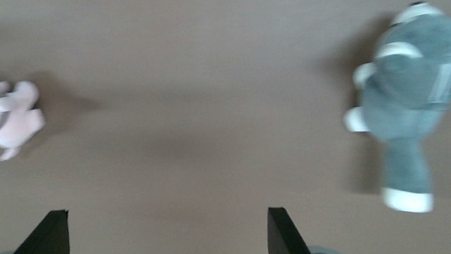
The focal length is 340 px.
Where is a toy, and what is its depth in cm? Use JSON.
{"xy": [417, 75], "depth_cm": 39.2}
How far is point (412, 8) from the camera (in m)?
0.448
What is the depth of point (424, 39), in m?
0.386
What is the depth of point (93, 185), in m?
0.638
